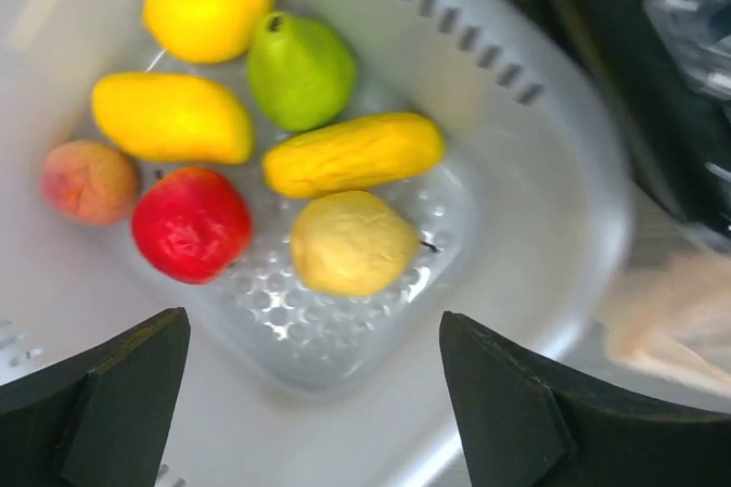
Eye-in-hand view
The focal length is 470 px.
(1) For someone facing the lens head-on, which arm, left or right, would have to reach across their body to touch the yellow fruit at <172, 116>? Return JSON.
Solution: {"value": "left"}
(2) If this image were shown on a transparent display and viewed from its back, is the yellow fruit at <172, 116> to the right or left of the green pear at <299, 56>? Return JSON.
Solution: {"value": "right"}
